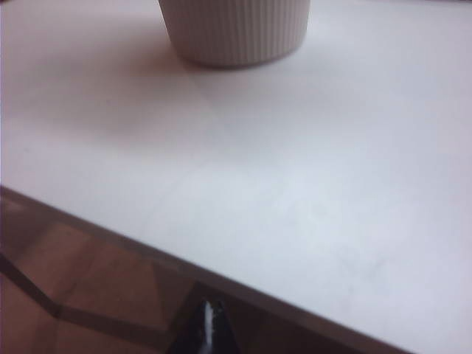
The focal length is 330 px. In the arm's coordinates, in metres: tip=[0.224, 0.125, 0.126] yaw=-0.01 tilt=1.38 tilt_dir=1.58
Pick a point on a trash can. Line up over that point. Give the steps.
Trash can: at (234, 33)
Going straight down, the gripper lands: below the picture
Gap right in the picture: about -0.010 m
Gap up in the picture: about 0.350 m
Picture right, in the arm's axes = (cos(yaw), sin(yaw)) = (cos(-0.01), sin(-0.01)) = (1.000, -0.010)
Picture up, in the arm's axes = (-sin(yaw), cos(yaw)) = (0.010, 1.000)
Move = gap right * picture right + gap up * picture up = -0.010 * (1.000, -0.010) + 0.350 * (0.010, 1.000) = (-0.007, 0.350) m
Target = tip + move = (0.224, 0.125) + (-0.007, 0.350) = (0.217, 0.475) m
Length of the move = sqrt((-0.007)^2 + 0.350^2) = 0.350 m
Lined up before moving (within 0.02 m)? 0.350 >= 0.02, so no
